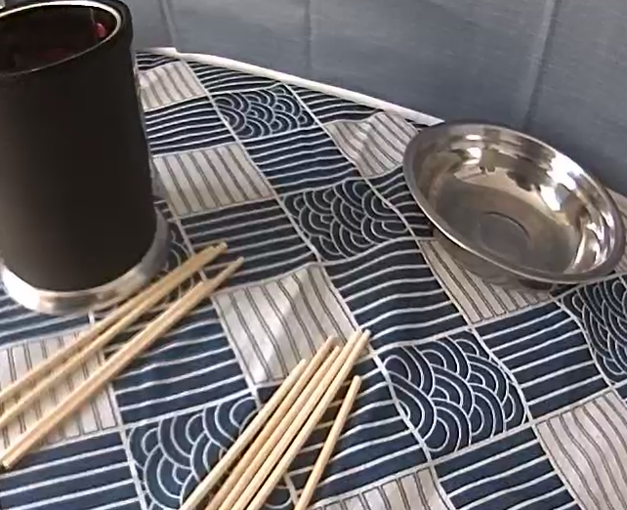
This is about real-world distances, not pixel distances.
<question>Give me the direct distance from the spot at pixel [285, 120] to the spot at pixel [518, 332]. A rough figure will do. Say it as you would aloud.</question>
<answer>Twenty-six centimetres</answer>
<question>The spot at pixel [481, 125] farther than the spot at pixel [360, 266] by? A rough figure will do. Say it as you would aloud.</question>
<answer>Seven centimetres</answer>
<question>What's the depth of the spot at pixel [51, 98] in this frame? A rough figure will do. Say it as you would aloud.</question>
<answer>Twenty-six centimetres</answer>
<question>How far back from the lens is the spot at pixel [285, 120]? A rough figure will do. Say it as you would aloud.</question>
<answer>Fifty-one centimetres</answer>
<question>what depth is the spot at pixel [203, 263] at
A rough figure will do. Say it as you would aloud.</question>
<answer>Thirty-eight centimetres</answer>
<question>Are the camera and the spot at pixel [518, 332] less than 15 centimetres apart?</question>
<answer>No</answer>
